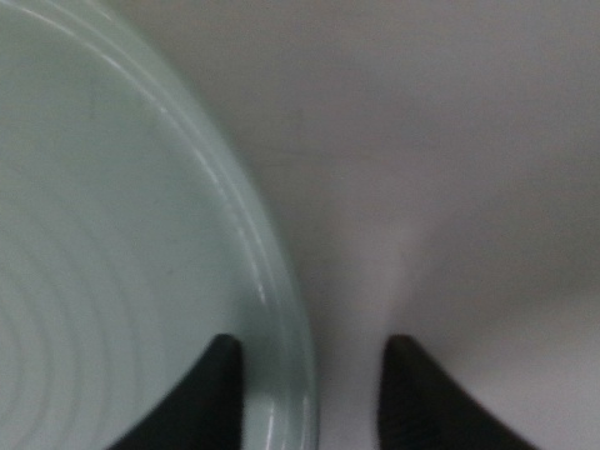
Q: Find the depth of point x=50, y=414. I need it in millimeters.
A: 130 mm
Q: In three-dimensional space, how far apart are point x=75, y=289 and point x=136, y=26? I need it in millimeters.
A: 59 mm
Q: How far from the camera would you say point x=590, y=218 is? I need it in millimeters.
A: 113 mm
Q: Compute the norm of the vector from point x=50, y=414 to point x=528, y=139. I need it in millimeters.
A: 121 mm
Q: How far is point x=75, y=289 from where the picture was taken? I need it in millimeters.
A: 125 mm
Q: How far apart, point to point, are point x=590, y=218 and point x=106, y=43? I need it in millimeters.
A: 103 mm
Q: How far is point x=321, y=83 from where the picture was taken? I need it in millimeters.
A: 115 mm
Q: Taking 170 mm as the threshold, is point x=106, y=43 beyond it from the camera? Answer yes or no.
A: no
